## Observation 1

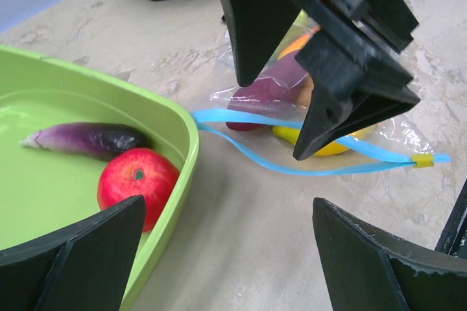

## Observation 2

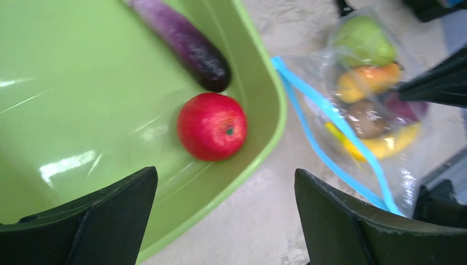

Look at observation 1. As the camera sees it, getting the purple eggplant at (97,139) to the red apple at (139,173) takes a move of 3 inches to the right, 1 inch down and 2 inches back.
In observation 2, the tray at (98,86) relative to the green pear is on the left.
